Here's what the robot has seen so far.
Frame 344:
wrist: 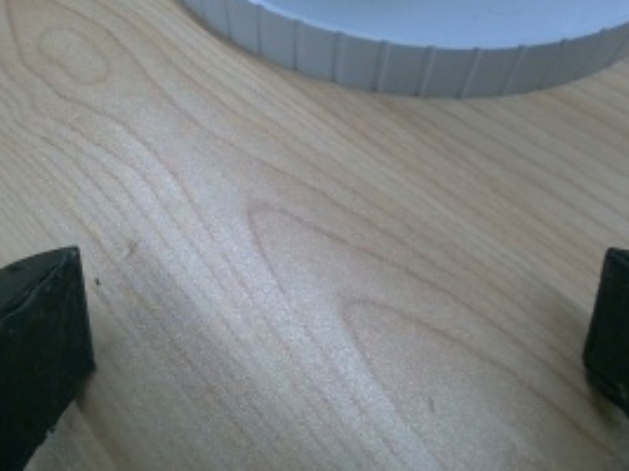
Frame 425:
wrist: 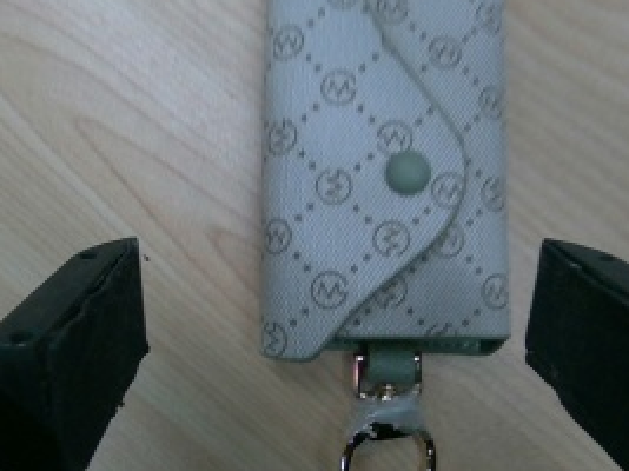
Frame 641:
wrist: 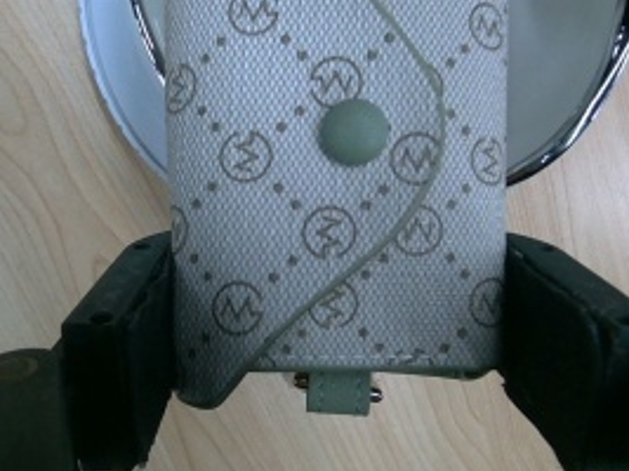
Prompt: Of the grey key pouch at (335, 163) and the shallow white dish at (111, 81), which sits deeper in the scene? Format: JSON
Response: {"answer": "shallow white dish"}

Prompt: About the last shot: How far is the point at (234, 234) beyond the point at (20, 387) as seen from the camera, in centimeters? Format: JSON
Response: {"answer_cm": 2.1}

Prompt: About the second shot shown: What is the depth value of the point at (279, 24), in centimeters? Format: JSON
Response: {"answer_cm": 12.7}

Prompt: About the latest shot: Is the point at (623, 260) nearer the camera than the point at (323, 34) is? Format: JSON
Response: {"answer": false}

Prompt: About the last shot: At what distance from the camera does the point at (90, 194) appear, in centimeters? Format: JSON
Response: {"answer_cm": 18.8}

